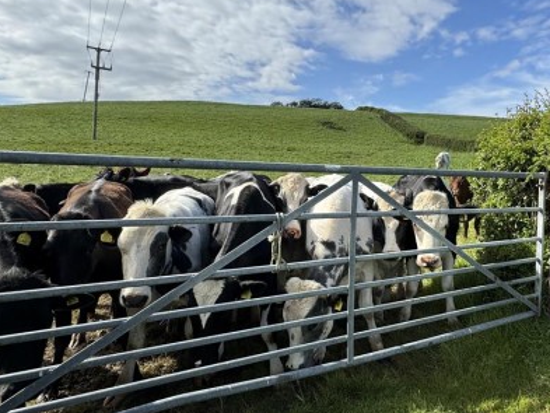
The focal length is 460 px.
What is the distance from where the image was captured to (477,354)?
4021 millimetres

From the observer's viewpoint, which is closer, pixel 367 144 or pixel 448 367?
pixel 448 367

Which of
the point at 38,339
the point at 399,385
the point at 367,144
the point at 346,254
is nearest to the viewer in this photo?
the point at 38,339

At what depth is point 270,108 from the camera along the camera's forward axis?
201ft

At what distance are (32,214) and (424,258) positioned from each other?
3.80 meters

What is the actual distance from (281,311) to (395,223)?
1674 millimetres

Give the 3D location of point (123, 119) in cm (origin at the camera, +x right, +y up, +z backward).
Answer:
(-1408, 850, -4766)

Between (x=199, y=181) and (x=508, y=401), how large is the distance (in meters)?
4.91

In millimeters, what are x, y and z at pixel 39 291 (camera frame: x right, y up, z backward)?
(-1200, -442, -2710)

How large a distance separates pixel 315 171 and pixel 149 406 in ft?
5.93

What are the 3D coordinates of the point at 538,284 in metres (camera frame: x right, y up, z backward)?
(2.75, -0.82, -4.50)

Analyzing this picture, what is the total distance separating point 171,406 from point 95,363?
54 centimetres

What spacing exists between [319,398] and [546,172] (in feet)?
10.3

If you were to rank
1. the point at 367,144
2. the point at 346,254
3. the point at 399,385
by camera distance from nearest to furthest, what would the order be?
the point at 399,385 < the point at 346,254 < the point at 367,144

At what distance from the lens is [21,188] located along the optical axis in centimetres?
599

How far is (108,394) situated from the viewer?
306 centimetres

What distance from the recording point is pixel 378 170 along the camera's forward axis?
3.63 meters

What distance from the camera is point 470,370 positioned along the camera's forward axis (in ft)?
12.5

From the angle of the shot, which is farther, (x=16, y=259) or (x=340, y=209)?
(x=340, y=209)

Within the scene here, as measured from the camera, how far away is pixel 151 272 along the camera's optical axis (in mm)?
4029

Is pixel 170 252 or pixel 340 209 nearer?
pixel 170 252

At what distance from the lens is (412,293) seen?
16.0 feet

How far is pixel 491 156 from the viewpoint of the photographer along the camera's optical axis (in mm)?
5626
